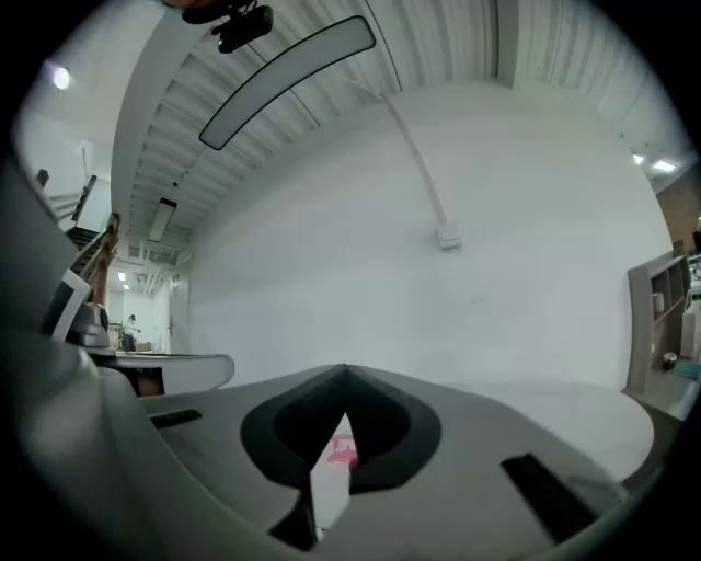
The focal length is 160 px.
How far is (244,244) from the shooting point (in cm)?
118.5

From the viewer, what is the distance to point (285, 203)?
1035 mm

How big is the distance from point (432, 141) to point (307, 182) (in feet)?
2.57

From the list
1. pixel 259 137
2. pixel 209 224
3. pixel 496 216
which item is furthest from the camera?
pixel 209 224

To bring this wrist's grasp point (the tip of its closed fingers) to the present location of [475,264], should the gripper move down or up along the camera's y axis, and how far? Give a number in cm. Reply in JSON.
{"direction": "up", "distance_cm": 11.4}

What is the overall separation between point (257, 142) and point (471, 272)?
1699mm

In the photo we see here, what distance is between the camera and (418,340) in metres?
0.60

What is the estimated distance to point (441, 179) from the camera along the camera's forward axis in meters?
0.63

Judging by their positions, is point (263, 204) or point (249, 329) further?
point (263, 204)

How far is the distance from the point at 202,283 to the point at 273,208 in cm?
133.3

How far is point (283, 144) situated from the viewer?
1124 mm

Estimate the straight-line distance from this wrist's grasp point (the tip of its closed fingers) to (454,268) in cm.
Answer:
64.5

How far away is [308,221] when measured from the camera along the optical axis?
0.92 m

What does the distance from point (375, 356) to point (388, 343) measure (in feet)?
0.27

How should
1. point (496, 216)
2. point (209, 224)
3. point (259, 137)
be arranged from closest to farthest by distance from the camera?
point (496, 216), point (259, 137), point (209, 224)

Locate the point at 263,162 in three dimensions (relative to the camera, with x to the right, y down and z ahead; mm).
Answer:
(-814, -1118, 1265)

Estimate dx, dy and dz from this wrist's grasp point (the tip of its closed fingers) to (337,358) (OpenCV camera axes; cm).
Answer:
(-4.6, 31.9, 62.5)

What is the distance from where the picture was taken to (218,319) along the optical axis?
1240 mm

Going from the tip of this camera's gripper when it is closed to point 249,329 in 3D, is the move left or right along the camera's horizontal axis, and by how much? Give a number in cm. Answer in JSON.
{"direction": "left", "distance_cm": 69.6}

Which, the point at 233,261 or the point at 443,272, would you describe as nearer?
the point at 443,272

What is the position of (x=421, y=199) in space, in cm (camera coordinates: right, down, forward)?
(32.6, -36.3, 66.6)

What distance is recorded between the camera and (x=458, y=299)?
0.56 meters

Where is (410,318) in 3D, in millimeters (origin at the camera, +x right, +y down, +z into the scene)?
(247, 155, 633)

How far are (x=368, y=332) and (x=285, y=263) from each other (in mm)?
631

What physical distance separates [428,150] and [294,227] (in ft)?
2.86

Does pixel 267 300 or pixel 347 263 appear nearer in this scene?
pixel 347 263

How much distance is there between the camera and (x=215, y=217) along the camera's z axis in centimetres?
161.2
